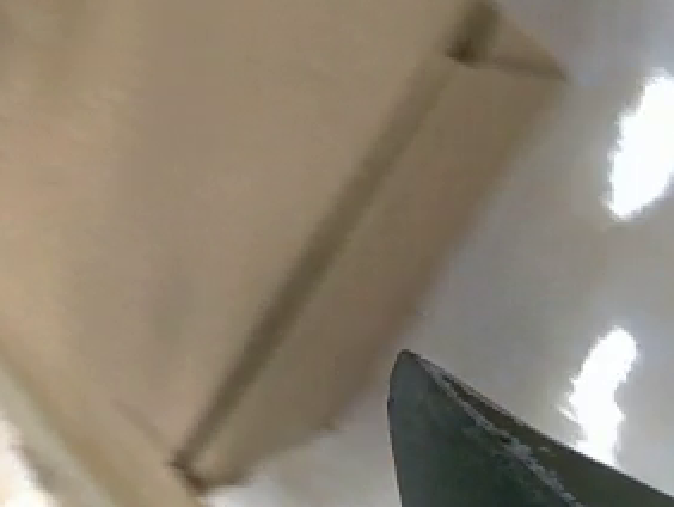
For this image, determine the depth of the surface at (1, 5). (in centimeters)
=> Approximately 18.8 cm.
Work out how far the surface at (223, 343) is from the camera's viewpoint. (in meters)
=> I'd say 0.170 m.
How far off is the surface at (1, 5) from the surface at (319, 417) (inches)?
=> approx 4.5 in
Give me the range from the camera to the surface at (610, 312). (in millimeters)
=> Roughly 203 mm.
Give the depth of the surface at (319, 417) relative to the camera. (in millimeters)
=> Depth: 219 mm.
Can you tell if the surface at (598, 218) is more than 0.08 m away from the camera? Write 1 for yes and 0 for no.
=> 1
